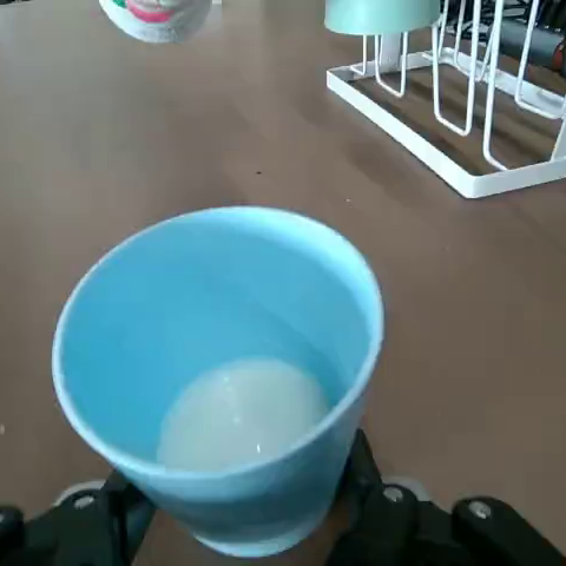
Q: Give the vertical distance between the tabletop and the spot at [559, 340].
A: ~0.0 cm
